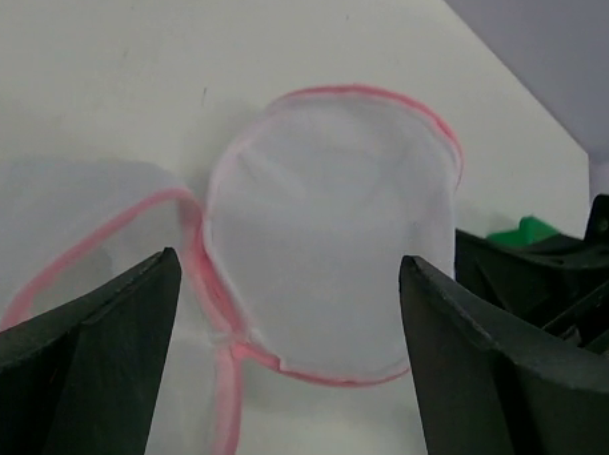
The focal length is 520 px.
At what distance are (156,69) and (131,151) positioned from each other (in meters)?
0.066

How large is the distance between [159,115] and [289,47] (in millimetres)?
155

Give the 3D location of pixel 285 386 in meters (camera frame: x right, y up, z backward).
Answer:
(-0.014, -0.123, -0.411)

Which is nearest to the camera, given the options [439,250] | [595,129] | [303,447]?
[439,250]

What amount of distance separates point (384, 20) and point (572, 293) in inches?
15.53

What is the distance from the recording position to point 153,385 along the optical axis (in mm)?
131

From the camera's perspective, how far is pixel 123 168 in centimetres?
34.5

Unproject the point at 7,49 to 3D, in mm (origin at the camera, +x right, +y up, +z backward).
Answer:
(-178, 107, -306)

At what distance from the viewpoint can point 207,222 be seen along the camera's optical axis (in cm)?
30.5

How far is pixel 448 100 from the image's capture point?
63.0cm

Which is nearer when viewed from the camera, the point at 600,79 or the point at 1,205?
the point at 1,205

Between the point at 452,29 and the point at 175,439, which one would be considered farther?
the point at 452,29

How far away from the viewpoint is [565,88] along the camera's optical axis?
77.5 centimetres

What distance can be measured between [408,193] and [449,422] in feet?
0.557

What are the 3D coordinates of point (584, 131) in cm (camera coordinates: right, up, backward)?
(47.2, 16.3, -86.3)

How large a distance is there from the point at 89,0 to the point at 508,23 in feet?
1.789

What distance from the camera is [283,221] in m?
0.285

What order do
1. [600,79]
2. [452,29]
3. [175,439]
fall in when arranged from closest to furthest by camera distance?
1. [175,439]
2. [452,29]
3. [600,79]

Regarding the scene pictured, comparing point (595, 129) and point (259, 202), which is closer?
point (259, 202)

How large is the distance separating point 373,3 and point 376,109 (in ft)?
1.152

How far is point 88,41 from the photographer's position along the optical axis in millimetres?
340

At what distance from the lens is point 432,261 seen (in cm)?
25.6

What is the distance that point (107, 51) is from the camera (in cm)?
34.8
